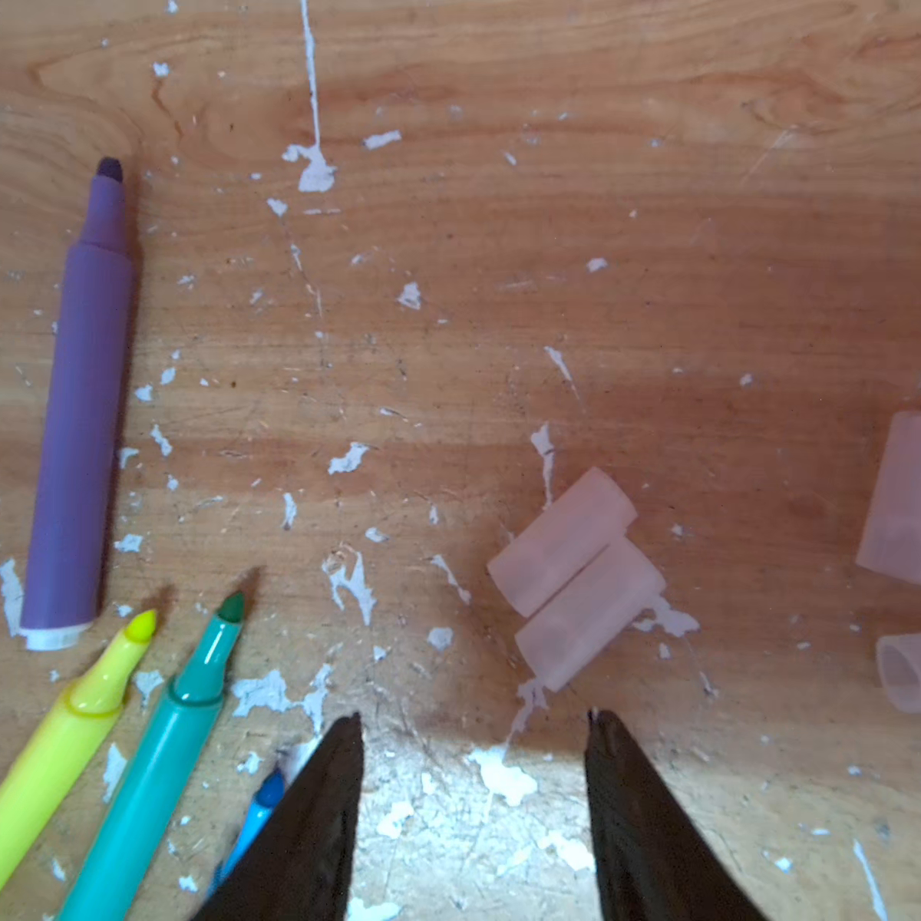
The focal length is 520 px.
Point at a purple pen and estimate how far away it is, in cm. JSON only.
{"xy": [66, 551], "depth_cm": 13.2}
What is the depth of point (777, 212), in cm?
13.4
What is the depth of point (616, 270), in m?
0.137
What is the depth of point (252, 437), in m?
0.143
